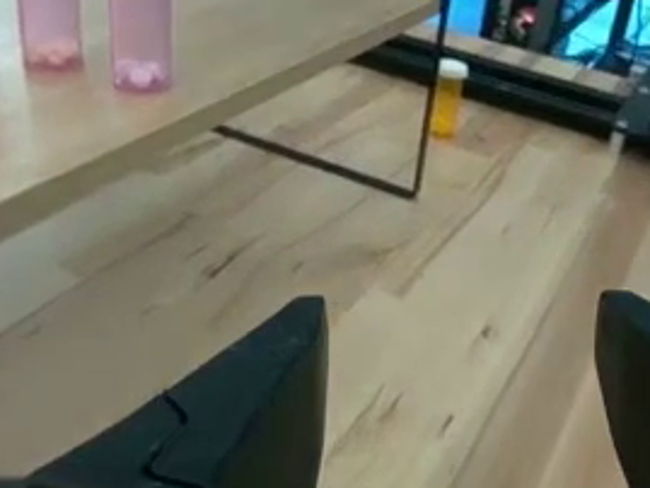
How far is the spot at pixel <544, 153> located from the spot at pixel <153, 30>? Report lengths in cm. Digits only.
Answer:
42.7
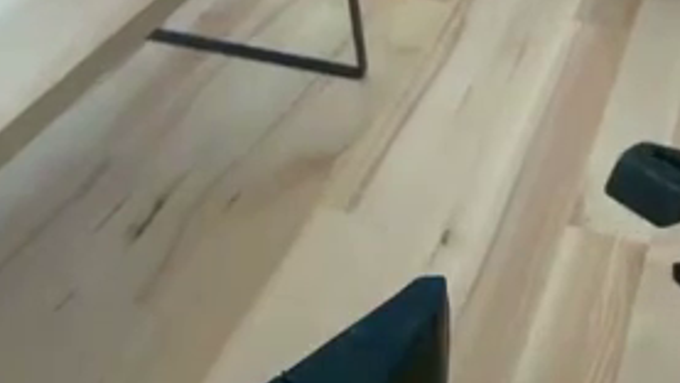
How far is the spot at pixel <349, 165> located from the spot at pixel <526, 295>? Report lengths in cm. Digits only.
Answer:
13.4
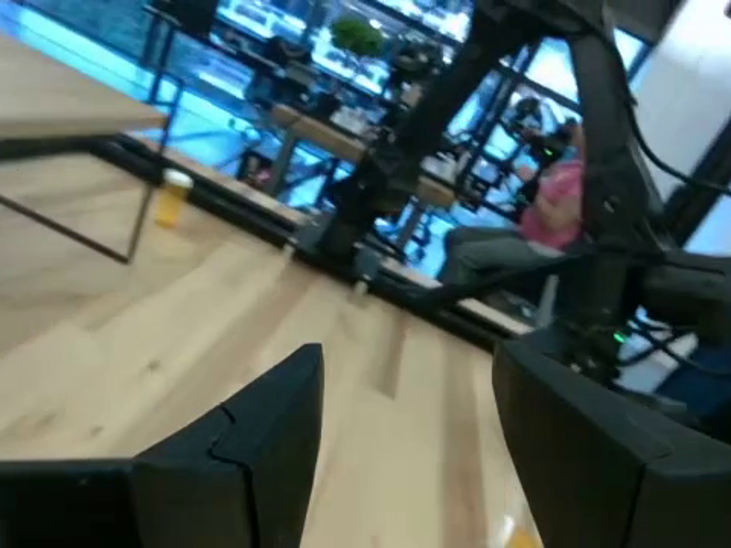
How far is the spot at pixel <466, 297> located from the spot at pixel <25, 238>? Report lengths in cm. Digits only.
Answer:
49.6
